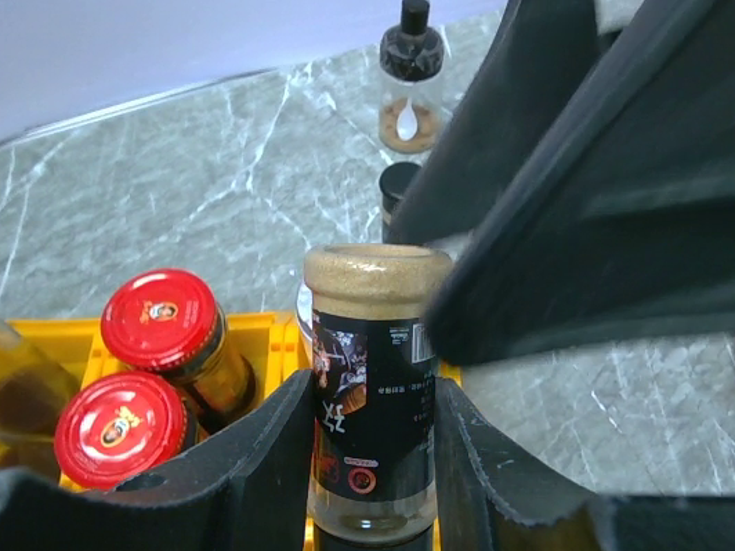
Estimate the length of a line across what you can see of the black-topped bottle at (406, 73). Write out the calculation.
Real size ~ 5.6 cm
Opposite edges: (381, 73), (440, 75)
Size in the image = sqrt((440 - 381)**2 + (75 - 73)**2) = 59 px
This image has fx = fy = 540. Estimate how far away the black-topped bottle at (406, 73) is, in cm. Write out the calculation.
Distance from the camera = focal length * real size / size in the image = 540 * 5.6 / 59 = 51.3 cm
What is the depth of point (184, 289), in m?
0.323
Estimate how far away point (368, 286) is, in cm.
12.8
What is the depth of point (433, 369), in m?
0.143
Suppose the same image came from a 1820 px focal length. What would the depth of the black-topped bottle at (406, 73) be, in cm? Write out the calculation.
Distance from the camera = focal length * real size / size in the image = 1820 * 5.6 / 59 = 172.7 cm
